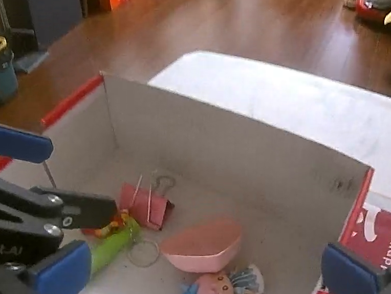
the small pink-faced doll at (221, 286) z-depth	0.294 metres
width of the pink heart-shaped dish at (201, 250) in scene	0.064 metres
